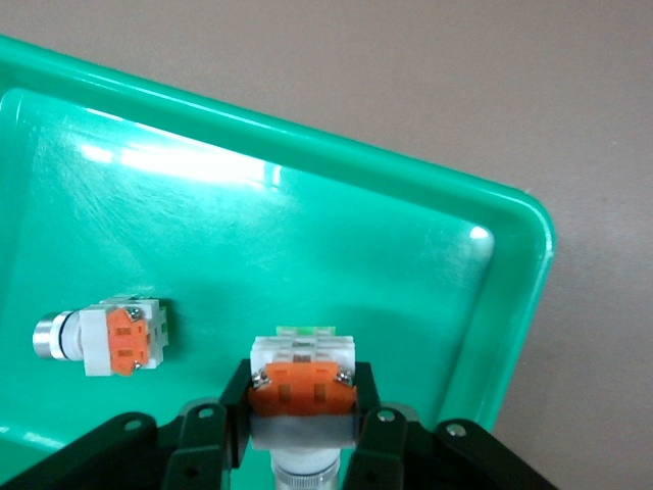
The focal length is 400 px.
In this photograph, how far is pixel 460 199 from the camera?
209 millimetres

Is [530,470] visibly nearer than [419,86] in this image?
Yes

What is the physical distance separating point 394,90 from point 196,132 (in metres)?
0.113

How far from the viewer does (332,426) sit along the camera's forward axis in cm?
13.1

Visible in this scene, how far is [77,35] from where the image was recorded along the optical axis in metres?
0.218

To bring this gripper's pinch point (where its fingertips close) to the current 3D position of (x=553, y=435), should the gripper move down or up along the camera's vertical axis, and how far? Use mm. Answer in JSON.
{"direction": "down", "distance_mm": 54}

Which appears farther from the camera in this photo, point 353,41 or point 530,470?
point 353,41

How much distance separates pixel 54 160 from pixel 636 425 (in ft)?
1.262

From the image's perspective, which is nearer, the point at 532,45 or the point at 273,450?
the point at 273,450

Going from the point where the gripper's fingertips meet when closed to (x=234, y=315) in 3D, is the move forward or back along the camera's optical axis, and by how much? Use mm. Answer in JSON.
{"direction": "forward", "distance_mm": 72}

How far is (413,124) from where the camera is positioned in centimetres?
22.4

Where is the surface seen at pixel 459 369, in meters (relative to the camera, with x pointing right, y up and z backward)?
(0.077, -0.071, -0.235)

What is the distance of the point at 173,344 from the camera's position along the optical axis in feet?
0.784

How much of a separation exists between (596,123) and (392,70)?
0.120 metres

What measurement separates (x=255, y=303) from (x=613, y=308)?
21.5cm

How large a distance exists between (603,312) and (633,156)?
93 mm

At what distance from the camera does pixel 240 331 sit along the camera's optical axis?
0.237 meters

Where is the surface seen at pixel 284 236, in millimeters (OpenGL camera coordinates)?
(-27, 8, -231)

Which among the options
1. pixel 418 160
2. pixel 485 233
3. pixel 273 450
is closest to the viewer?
pixel 273 450

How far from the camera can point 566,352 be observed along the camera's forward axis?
0.239m

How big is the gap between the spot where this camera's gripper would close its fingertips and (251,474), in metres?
0.121

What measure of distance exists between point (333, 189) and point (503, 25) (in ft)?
0.429

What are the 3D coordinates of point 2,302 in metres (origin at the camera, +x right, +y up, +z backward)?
(-0.198, -0.032, -0.237)

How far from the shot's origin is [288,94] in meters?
0.222

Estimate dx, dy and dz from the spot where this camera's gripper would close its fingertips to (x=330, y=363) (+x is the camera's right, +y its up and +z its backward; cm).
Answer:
(1.0, 2.4, 3.3)

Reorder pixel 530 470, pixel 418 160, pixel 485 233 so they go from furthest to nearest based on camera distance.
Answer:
pixel 485 233, pixel 418 160, pixel 530 470

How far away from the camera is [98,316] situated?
0.206 m
